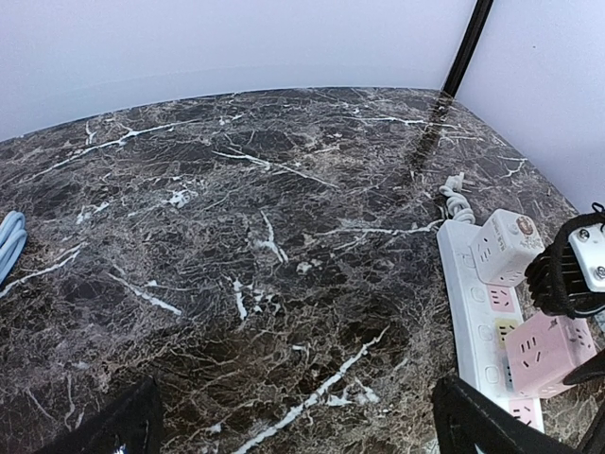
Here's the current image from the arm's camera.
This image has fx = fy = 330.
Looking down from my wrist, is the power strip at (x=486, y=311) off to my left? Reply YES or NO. NO
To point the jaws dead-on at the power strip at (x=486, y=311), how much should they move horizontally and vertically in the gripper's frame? It's 0.182 meters right and 0.096 meters down.
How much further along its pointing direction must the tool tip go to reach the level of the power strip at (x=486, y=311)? 0.152 meters from the fingertips.
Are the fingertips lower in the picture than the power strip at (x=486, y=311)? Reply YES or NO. YES.
